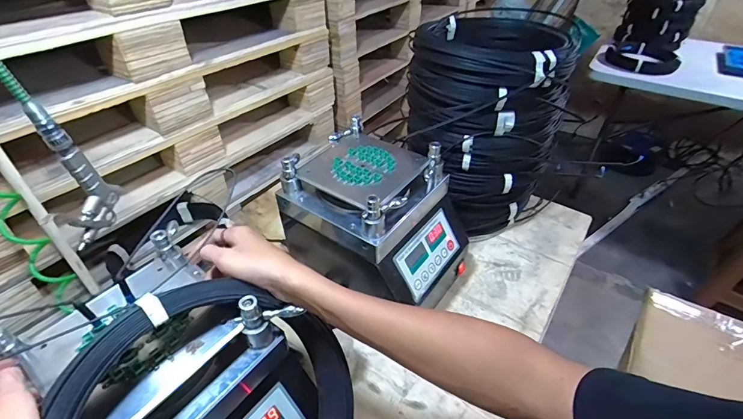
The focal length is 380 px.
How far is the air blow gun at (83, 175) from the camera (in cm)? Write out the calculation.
Opposite edges: (23, 104), (114, 223)
True size: about 18.3 cm
Size in the image = sqrt((114 - 23)^2 + (223 - 104)^2) = 150 px
Distance = focal length * true size / size in the image = 380 * 18.3 / 150 = 46.4 cm
